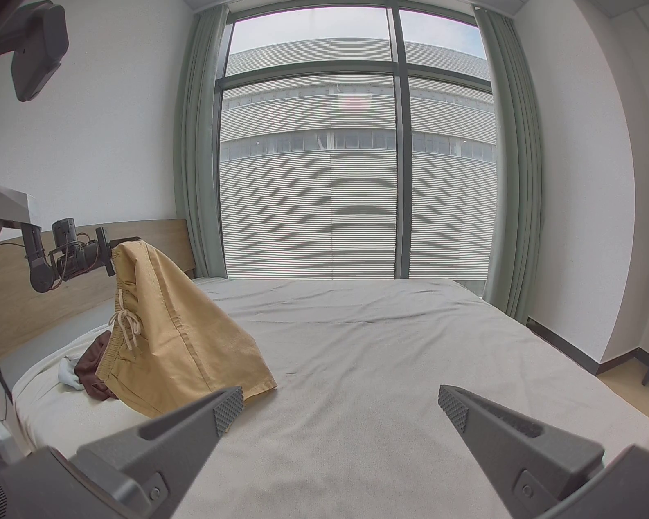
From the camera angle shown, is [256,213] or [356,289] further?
[256,213]

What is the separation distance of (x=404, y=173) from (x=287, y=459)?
1.571 meters

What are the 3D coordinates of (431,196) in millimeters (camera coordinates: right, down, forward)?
(753, -460, 1384)

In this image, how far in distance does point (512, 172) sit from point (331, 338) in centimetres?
167.4

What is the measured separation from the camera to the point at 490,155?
4.169 ft

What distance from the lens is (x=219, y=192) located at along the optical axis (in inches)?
63.53

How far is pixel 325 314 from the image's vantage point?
896 mm

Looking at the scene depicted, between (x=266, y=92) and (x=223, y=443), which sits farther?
(x=266, y=92)

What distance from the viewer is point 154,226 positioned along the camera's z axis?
1201mm

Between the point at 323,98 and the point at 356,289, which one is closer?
the point at 356,289

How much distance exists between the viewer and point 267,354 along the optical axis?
0.599 meters

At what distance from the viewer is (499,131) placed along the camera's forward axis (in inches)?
44.84

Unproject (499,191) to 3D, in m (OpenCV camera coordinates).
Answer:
(1.244, -0.529, 1.218)

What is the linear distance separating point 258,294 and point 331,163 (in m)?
1.058

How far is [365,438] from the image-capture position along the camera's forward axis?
303mm

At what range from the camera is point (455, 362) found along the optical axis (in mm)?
491

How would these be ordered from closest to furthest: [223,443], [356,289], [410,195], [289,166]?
[223,443] → [356,289] → [410,195] → [289,166]

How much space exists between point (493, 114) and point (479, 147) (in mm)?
378

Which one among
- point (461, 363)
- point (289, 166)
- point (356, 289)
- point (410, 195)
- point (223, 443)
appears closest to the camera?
point (223, 443)

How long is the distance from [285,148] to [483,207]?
1560mm

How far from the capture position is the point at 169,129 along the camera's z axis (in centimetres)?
133.3

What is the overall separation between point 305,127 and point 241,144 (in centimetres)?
52.4

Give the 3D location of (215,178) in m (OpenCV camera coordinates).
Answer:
(-0.854, -0.646, 1.542)
